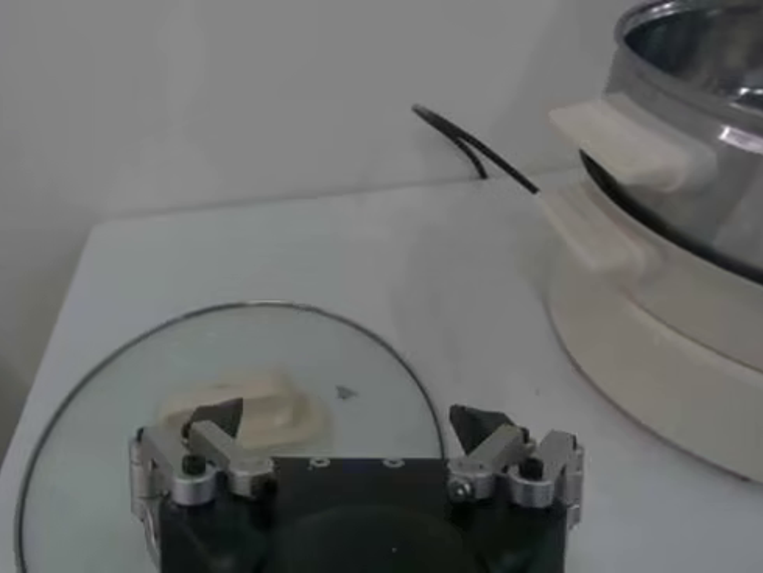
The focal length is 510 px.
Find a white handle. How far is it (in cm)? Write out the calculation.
Location: (648, 154)
Opposite edges: (570, 107), (698, 186)
Apparent size = sqrt((698 - 570)^2 + (186 - 107)^2) = 150 px
Real size ≈ 7.9 cm
Distance = focal length * real size / apparent size = 510 * 7.9 / 150 = 26.9 cm
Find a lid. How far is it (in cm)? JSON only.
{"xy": [80, 534], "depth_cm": 31.2}
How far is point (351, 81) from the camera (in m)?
0.516
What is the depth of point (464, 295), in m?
0.460
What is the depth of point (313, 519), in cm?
13.4
